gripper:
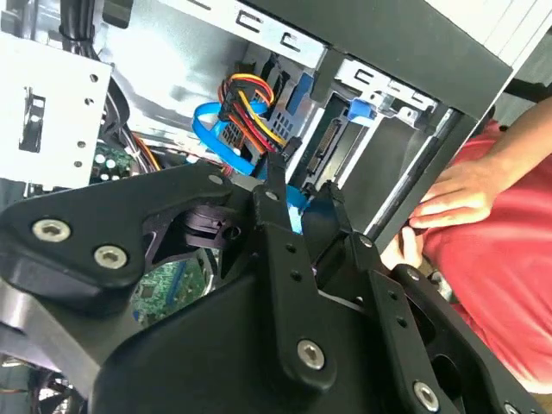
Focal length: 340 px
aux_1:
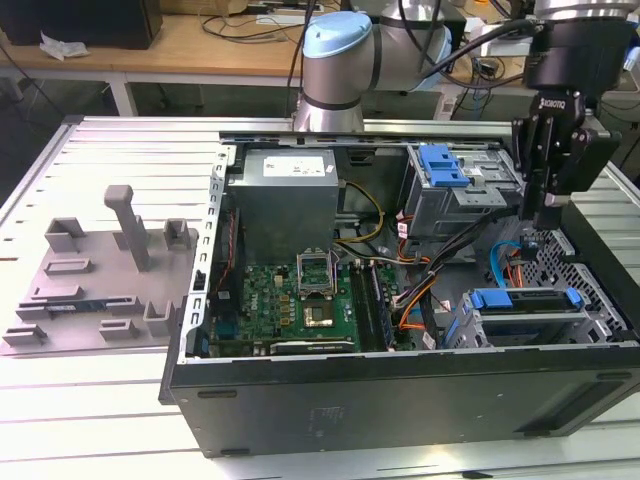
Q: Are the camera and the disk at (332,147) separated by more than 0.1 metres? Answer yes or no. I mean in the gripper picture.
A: Yes.
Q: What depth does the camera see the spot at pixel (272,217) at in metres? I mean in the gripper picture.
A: About 0.11 metres.
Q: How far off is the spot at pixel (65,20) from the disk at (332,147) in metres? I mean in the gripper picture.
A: About 0.15 metres.
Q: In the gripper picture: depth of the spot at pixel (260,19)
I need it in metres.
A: About 0.14 metres.
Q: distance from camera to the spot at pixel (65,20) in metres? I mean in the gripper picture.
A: About 0.14 metres.
